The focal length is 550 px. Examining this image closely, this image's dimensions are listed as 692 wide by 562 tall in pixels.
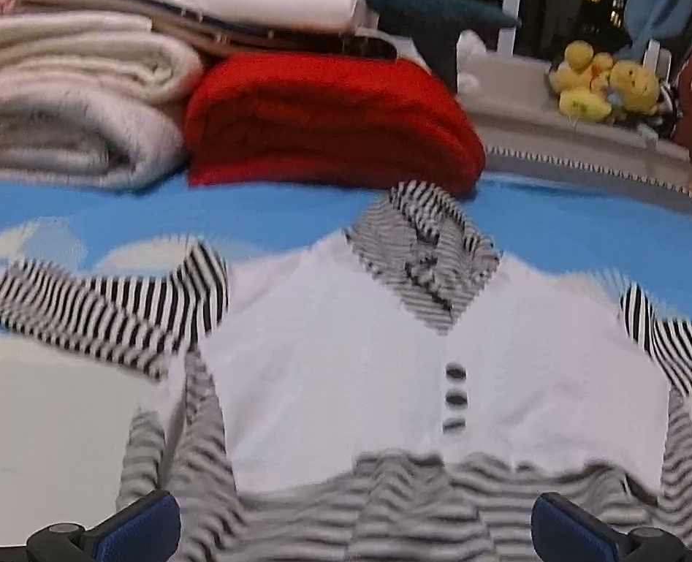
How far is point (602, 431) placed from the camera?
1.448 ft

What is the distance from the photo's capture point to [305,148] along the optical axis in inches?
39.89

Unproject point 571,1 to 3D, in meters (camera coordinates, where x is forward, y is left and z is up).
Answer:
(1.980, -0.953, 1.264)

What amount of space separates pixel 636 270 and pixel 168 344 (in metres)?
0.75

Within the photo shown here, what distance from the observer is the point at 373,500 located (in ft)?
1.14

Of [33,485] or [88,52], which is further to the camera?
[88,52]

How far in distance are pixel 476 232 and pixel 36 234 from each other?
27.99 inches

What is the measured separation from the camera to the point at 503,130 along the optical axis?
144.3cm

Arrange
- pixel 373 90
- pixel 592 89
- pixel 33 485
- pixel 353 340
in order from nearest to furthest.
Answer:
pixel 33 485
pixel 353 340
pixel 373 90
pixel 592 89

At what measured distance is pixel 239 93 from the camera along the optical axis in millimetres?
939

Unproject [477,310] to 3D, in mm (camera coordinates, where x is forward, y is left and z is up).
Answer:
(634, -158, -33)

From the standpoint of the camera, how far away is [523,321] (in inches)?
24.08

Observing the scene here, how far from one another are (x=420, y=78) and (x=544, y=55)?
55.58 inches

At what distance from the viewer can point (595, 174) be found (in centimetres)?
138.4

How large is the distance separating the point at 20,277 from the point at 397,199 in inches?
23.75

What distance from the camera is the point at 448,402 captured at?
47.5cm

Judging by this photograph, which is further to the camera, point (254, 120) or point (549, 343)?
point (254, 120)

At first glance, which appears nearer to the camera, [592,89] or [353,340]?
[353,340]

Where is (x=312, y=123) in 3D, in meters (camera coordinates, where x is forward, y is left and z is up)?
(0.972, 0.062, 0.296)

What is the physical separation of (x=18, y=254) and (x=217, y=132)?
43.8cm

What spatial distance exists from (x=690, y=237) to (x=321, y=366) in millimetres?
971

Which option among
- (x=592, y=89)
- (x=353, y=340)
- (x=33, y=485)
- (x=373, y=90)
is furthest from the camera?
(x=592, y=89)

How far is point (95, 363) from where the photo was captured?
50.8 cm
